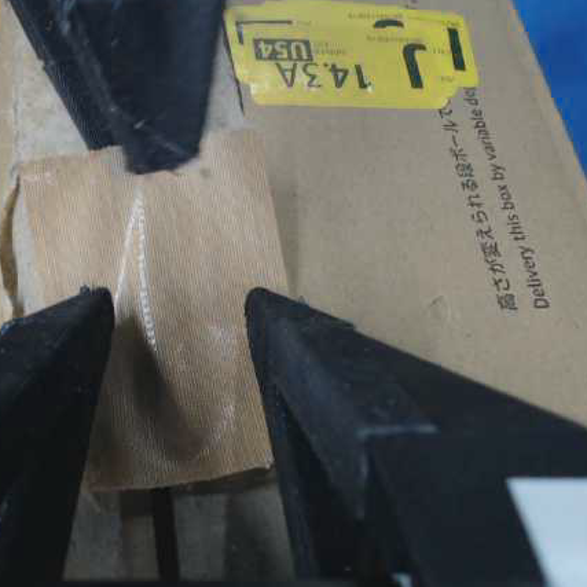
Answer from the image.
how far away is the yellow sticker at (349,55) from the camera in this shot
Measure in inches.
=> Looks like 8.2 in.
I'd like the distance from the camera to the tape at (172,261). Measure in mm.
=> Close to 161 mm.
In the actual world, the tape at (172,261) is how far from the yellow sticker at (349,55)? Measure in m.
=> Close to 0.079 m.
